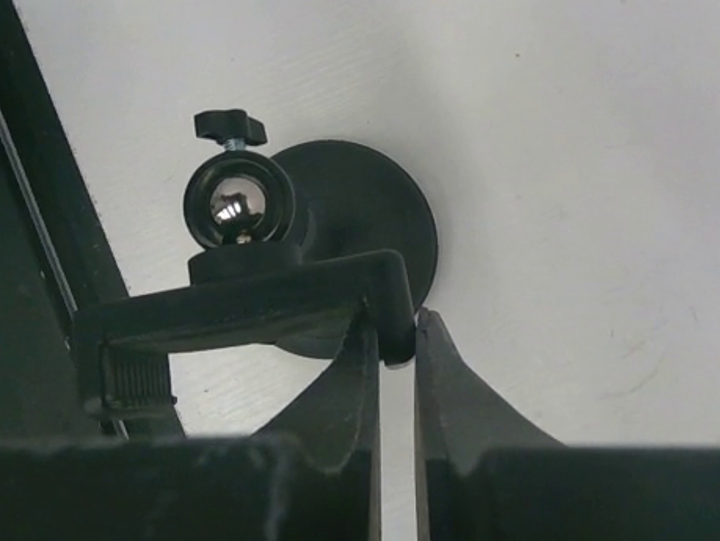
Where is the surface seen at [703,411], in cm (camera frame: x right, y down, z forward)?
(17.7, 7.3, 30.3)

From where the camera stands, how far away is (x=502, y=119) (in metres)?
0.318

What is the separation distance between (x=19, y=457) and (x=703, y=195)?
0.339 metres

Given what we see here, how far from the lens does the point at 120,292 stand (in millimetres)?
337

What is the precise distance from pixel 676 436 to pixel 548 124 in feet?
0.574

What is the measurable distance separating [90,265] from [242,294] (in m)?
0.231

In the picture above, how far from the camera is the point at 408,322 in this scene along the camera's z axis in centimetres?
13.4

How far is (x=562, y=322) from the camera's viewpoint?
1.022 feet

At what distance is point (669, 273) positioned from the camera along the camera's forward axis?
30.6cm

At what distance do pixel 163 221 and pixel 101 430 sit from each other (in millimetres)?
113

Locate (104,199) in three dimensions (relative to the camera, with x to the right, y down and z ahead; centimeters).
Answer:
(-13.7, -3.8, 33.9)

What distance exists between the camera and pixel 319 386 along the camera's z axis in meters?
0.100

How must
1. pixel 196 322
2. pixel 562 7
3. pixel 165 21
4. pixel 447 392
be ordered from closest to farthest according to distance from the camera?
1. pixel 447 392
2. pixel 196 322
3. pixel 562 7
4. pixel 165 21

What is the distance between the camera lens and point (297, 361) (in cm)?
32.5

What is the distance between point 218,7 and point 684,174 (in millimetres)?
266

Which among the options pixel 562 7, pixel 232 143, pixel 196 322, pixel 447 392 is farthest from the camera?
pixel 562 7

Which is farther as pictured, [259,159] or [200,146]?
[200,146]

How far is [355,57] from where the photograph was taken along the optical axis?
327 millimetres

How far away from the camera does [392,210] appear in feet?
1.030

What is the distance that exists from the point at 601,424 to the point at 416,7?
0.791 ft

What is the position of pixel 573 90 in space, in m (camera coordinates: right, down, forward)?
(0.113, -0.096, 0.314)

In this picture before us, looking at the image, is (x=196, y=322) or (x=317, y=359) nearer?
(x=196, y=322)

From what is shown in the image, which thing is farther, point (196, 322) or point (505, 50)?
point (505, 50)
